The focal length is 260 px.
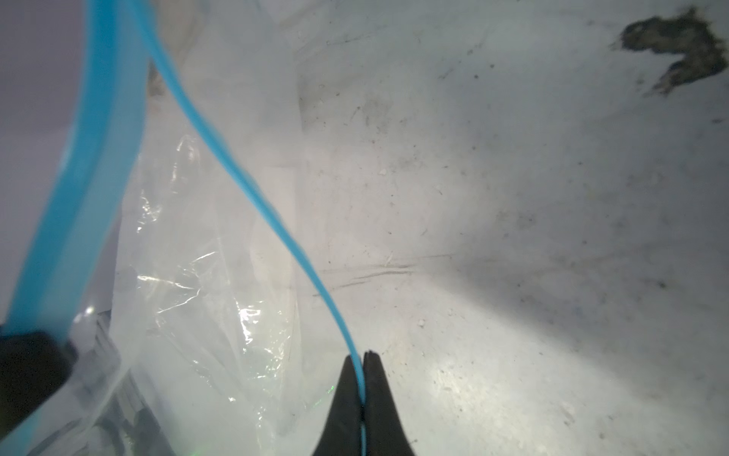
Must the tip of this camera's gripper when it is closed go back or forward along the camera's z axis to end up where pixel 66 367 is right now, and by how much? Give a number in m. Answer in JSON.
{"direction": "back", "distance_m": 0.029}

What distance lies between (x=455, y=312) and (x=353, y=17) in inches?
6.96

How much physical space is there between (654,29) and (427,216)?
0.106 m

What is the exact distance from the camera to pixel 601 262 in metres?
0.103

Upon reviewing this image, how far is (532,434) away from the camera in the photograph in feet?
0.379

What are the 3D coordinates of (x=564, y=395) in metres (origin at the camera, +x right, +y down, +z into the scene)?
(0.087, 0.070, 0.109)

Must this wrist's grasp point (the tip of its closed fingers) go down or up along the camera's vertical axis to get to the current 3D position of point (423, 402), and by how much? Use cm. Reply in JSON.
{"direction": "down", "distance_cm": 4.4}

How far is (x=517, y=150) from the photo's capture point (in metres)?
0.117

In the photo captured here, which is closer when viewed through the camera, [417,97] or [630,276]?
[630,276]

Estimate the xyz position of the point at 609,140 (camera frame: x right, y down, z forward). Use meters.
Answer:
(0.098, -0.029, 0.101)

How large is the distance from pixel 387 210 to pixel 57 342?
0.132 metres

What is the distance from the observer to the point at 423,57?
0.139 m

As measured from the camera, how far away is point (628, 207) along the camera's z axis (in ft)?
0.322

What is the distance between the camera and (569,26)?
10.6 centimetres

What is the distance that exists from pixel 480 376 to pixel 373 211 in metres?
0.098

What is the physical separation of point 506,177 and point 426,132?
45 mm

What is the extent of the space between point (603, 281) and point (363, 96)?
146mm

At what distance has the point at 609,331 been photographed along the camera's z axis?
0.101m

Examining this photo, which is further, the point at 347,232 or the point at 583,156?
the point at 347,232

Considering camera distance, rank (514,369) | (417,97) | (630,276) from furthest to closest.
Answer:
(417,97) → (514,369) → (630,276)

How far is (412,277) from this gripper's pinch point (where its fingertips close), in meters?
0.062

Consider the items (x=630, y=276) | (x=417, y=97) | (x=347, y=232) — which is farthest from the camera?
(x=347, y=232)

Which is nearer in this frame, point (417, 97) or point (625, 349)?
point (625, 349)

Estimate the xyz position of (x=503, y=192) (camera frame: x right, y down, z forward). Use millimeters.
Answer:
(68, -12, 120)

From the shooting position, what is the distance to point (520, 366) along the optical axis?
0.118 metres

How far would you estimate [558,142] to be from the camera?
109 mm

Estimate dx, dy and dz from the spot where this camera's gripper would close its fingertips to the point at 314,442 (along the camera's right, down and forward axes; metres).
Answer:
(-0.031, 0.099, 0.090)
